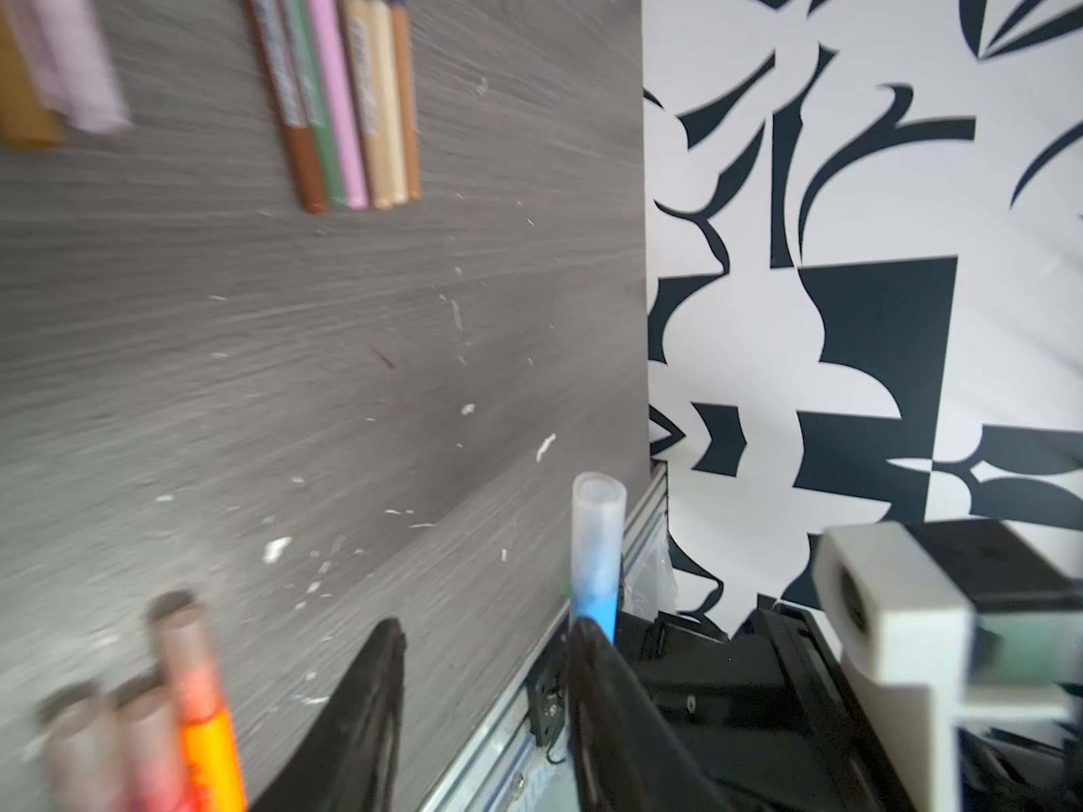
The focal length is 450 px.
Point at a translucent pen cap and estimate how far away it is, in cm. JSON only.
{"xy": [189, 661], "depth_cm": 15.8}
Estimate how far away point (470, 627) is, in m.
0.308
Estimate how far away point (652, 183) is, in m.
0.610
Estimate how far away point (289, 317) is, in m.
0.192
